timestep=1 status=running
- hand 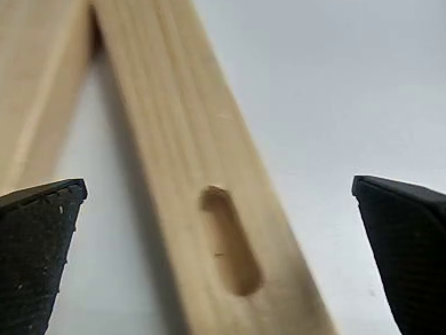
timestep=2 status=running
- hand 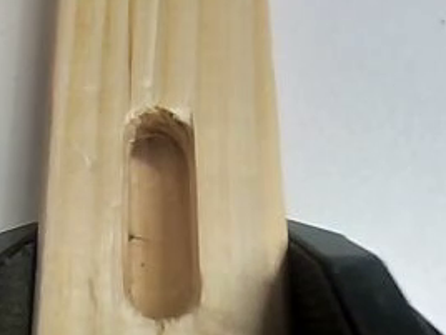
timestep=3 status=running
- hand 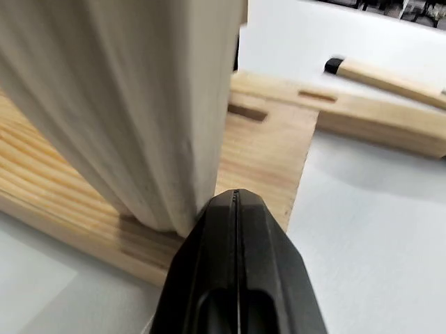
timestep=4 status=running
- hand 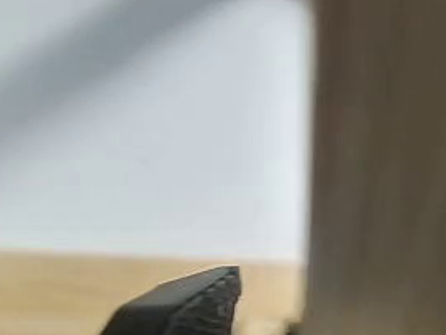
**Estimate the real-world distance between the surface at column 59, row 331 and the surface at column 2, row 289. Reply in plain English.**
About 1.7 cm.

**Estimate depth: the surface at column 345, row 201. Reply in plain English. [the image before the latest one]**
Roughly 13.6 cm from the viewpoint.

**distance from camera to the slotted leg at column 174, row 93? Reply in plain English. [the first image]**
Roughly 12.5 cm.

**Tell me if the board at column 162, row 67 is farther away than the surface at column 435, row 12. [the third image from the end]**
No.

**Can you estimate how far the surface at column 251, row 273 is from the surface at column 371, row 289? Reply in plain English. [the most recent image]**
Estimated: 4.5 cm.

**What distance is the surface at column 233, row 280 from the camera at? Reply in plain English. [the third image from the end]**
Roughly 7.7 cm.

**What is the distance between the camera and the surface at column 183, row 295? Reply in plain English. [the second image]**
About 7.7 cm.

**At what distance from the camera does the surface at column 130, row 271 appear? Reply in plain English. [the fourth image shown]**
It's 11.1 cm away.

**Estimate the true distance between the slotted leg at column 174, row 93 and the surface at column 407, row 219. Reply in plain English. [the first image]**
The distance is about 8.5 cm.

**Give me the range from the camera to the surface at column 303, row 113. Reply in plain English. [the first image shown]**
That's 13.5 cm.

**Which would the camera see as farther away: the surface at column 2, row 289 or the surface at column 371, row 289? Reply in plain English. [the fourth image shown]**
It's the surface at column 2, row 289.

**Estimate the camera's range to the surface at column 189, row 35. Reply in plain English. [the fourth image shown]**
18.4 cm.

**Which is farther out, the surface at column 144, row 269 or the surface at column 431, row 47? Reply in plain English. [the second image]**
The farther one is the surface at column 431, row 47.

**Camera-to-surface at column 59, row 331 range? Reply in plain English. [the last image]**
Depth: 10.4 cm.

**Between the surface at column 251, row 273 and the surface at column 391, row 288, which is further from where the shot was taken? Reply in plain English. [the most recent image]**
The surface at column 251, row 273 is more distant.

